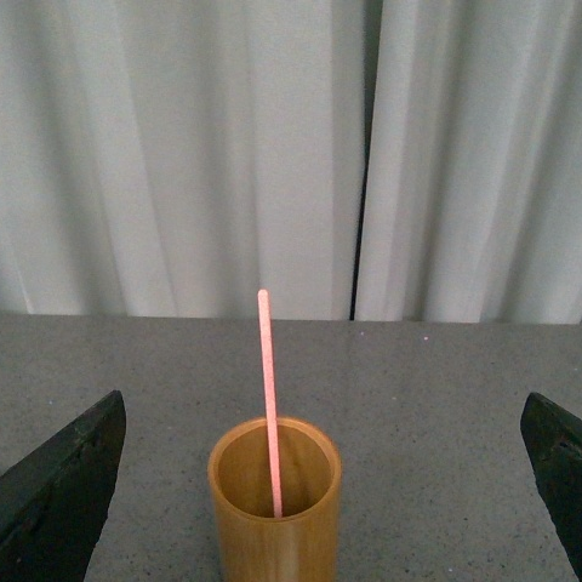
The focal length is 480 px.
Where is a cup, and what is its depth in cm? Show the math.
Position in the image: (264, 548)
Edge pixels: (214, 499), (338, 499)
Size in the image = 338 - 214 = 124 px
True size ≈ 7.0 cm
Distance from the camera = focal length × true size / size in the image = 480 × 7.0 / 124 = 27.1 cm
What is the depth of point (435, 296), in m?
0.665
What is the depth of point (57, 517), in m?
0.074
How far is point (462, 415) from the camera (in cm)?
50.1
